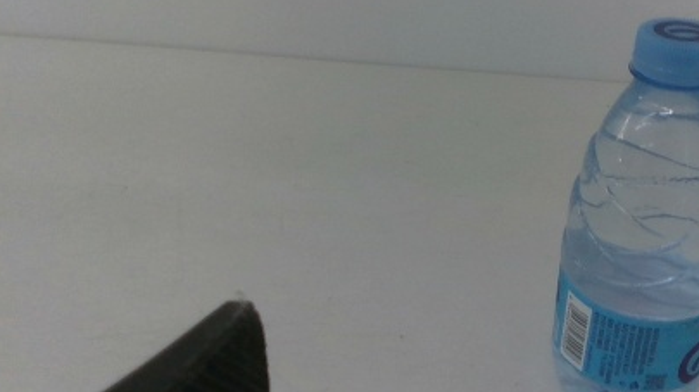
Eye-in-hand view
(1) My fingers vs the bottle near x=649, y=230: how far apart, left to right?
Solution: It's 5.7cm to the right.
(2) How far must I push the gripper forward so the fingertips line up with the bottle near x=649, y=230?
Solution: 14.3cm ahead.
